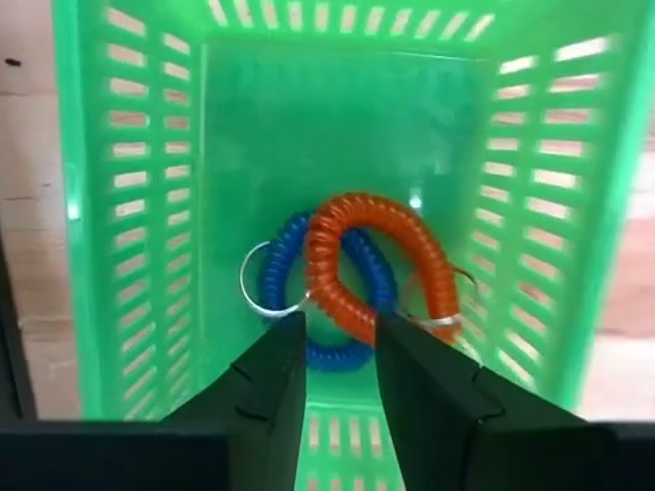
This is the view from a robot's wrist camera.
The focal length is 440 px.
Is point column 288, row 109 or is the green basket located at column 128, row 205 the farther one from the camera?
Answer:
point column 288, row 109
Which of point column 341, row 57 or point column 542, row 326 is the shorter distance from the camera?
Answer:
point column 542, row 326
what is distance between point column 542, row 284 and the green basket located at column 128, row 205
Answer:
about 10.4 cm
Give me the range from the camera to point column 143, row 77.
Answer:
about 10.7 cm
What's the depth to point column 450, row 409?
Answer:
about 6.6 cm
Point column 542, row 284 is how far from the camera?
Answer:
about 10.9 cm
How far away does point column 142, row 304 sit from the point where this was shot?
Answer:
about 11.9 cm
